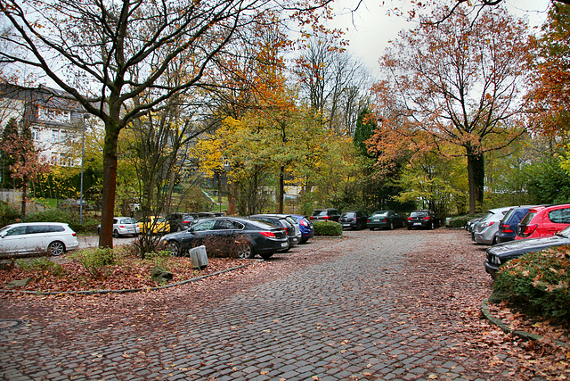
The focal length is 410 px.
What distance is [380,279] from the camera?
9266 millimetres

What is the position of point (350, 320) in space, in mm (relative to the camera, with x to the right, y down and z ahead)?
(953, 1894, 5949)

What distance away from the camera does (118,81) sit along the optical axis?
40.8 feet

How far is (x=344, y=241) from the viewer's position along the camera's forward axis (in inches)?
854

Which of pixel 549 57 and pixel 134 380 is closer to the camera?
pixel 134 380

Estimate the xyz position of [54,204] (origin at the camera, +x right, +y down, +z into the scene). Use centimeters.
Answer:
(-2182, 135, 3872)

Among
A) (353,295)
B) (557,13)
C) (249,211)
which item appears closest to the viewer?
(353,295)

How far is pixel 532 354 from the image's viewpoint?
4418mm

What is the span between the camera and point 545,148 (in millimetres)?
53719

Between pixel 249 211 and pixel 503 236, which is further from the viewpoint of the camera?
pixel 249 211

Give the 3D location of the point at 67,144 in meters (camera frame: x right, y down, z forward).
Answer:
(-20.21, -4.22, 37.91)

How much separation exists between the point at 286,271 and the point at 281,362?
22.5 feet

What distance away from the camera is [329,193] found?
1499 inches

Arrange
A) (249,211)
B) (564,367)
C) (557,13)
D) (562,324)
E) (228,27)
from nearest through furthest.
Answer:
(564,367), (562,324), (557,13), (228,27), (249,211)

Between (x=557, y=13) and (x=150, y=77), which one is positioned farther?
(x=150, y=77)

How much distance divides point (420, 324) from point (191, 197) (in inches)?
1339

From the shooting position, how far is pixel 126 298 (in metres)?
8.27

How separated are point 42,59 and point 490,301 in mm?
12333

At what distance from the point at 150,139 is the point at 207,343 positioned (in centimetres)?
903

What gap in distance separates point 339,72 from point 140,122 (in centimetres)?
3350

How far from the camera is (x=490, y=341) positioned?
4.90 meters

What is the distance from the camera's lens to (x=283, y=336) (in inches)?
208

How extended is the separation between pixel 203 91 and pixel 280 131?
934 cm
